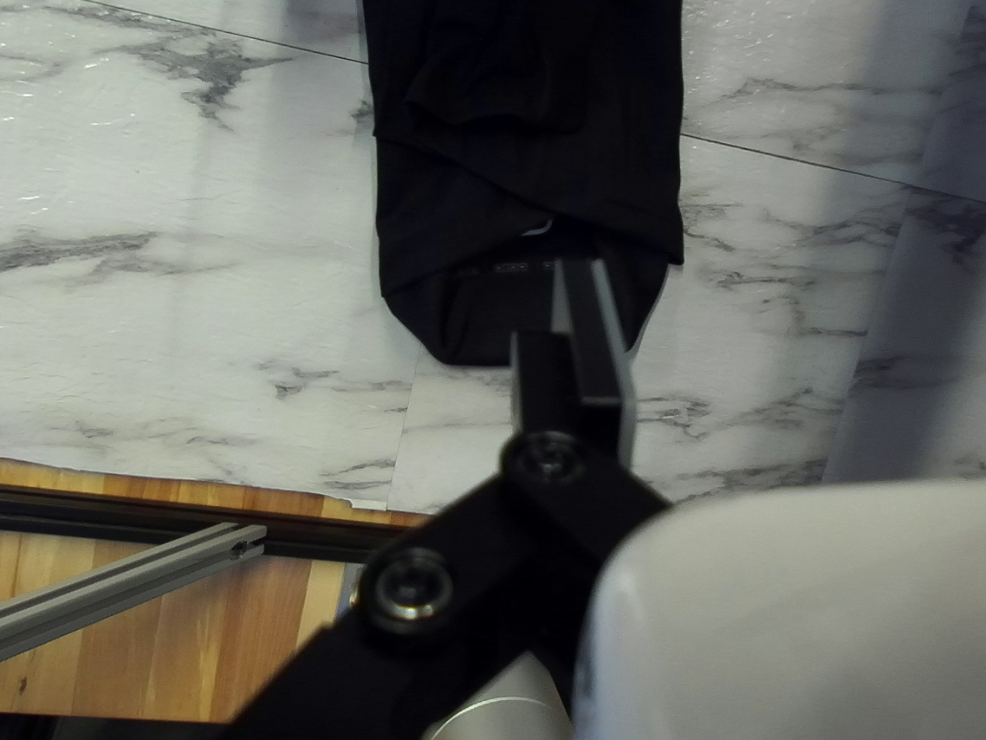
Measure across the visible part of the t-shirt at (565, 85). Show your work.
Physical span ≈ 18.8 cm
Edge pixels: (371, 85), (682, 85)
Span in the image = 682 - 371 = 311 px
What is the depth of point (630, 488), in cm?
10.0
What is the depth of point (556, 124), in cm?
51.4
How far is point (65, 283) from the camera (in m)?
0.527
